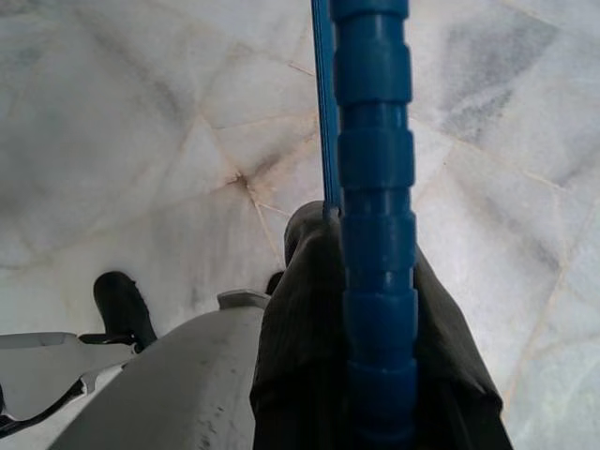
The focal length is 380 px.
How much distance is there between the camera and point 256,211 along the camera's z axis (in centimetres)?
61.3

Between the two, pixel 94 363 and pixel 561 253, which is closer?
pixel 94 363

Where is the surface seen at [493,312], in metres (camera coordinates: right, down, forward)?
(0.314, 0.148, 0.607)

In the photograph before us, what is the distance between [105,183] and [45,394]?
1.158 feet

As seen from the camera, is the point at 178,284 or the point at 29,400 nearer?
the point at 29,400

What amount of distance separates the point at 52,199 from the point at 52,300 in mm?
166

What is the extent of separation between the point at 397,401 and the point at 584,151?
2.387 feet

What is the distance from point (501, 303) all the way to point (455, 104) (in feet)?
1.086

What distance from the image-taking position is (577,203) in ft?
2.002

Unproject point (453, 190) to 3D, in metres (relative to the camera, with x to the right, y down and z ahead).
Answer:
(0.251, -0.049, 0.613)

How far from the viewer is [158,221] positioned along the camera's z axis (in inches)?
24.34

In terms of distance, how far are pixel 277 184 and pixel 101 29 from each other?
0.395 meters

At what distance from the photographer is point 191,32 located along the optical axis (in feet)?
2.060

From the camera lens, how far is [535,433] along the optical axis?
0.611 meters

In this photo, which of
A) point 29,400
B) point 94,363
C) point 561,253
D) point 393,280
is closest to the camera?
point 393,280

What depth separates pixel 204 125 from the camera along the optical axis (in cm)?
62.2

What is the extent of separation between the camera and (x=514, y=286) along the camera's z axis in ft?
1.993

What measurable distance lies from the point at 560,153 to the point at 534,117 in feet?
0.233

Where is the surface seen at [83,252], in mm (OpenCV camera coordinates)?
(-352, 52, 618)

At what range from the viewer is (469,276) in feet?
1.996

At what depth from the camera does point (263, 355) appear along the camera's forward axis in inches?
2.53

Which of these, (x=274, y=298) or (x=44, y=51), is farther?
(x=44, y=51)

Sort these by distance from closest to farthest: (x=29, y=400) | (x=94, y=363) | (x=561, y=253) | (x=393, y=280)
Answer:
(x=393, y=280) < (x=29, y=400) < (x=94, y=363) < (x=561, y=253)
